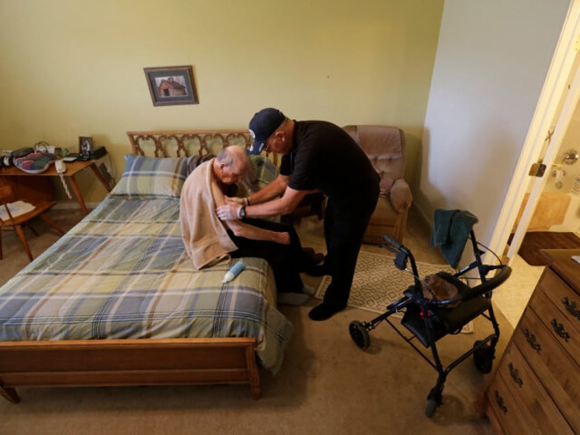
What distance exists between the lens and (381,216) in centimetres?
250

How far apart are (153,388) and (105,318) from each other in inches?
21.0

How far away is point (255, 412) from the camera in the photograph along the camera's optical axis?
1.45m

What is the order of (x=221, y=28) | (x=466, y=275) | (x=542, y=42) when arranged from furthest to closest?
(x=221, y=28), (x=466, y=275), (x=542, y=42)

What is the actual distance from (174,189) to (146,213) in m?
0.35

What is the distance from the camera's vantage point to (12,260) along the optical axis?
103 inches

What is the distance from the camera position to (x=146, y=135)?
3002 mm

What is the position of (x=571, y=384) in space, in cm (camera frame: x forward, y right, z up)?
(89, 89, -53)

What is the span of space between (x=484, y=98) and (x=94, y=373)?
295cm

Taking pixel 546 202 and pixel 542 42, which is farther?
pixel 546 202

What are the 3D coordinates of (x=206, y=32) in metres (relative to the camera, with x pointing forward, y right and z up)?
(2.62, -0.77, 1.72)

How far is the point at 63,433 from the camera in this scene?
139 centimetres

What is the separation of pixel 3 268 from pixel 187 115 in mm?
2193

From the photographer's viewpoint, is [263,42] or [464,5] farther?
[263,42]

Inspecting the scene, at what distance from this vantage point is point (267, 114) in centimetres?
139

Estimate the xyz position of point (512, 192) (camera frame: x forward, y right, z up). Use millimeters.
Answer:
(1802, 1425, 160)

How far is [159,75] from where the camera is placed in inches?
109

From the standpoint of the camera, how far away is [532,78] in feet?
5.24

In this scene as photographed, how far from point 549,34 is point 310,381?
2271mm

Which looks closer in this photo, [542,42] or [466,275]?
[542,42]

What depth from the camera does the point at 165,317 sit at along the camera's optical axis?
135 cm

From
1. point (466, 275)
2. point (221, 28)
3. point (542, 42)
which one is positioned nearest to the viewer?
point (542, 42)

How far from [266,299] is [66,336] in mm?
950
